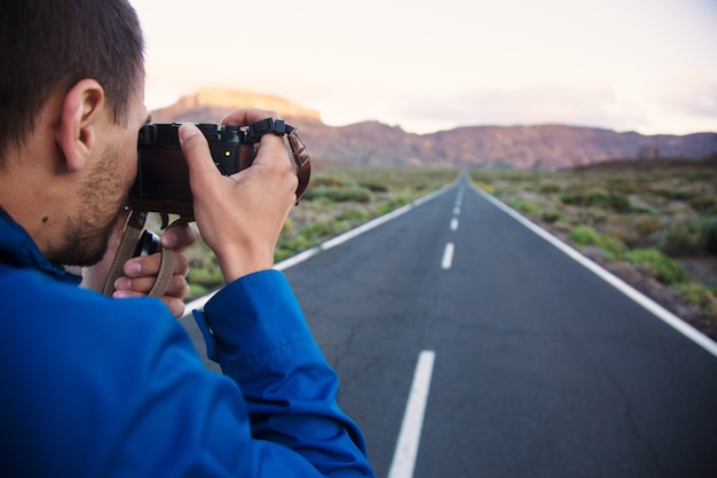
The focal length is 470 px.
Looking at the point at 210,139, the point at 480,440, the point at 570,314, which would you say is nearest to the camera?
the point at 210,139

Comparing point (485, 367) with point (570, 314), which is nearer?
point (485, 367)

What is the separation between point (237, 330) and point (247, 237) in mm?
174

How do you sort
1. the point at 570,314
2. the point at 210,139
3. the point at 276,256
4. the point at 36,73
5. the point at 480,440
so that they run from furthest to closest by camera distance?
the point at 276,256
the point at 570,314
the point at 480,440
the point at 210,139
the point at 36,73

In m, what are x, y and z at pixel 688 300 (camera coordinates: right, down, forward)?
(4.26, 0.80, 6.08)

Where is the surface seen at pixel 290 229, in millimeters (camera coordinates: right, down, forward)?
(-1578, -212, 10914)

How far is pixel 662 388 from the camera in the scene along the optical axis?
3574 millimetres

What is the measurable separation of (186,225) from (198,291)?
14.6 feet

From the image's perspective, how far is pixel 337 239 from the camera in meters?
9.98

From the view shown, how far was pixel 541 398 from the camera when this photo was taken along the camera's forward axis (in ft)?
11.1

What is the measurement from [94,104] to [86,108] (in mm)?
19

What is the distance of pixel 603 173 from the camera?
63.3 m

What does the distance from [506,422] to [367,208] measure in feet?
50.8

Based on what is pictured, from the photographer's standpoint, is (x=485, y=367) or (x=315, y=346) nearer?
(x=315, y=346)

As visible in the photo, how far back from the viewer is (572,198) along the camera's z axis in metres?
22.5

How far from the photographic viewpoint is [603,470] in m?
2.61

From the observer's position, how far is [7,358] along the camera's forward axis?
52 cm

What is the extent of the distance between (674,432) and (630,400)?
1.38ft

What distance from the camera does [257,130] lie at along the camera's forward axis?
1.04m

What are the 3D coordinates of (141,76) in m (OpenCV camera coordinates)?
(-0.41, -0.31, 0.89)

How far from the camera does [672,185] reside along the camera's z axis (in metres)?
33.0

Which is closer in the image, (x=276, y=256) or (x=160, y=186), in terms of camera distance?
(x=160, y=186)

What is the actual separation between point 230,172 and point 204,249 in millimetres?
7014
